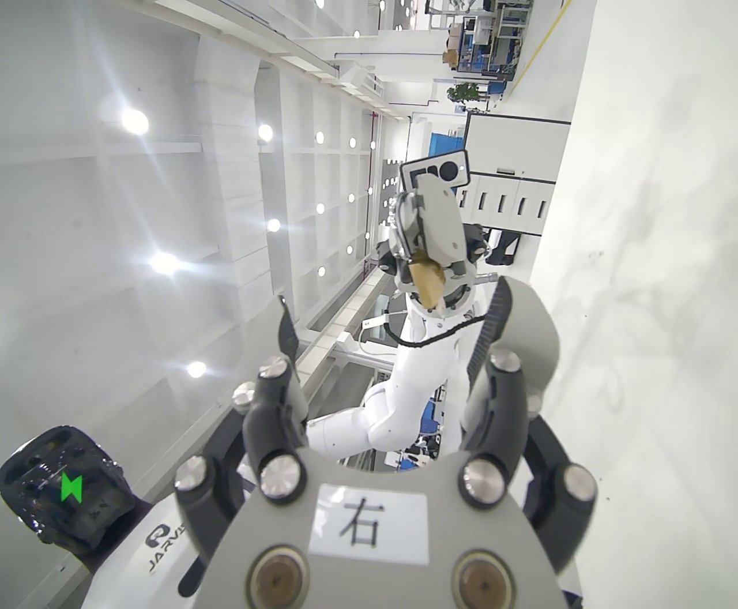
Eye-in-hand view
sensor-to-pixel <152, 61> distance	2.9 m.
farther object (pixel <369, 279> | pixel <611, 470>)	Pixel <369, 279>.
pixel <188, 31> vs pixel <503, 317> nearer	Pixel <503, 317>.
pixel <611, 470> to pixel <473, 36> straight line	6.3 m.
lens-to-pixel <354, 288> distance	6.9 m.
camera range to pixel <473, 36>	4.4 m.
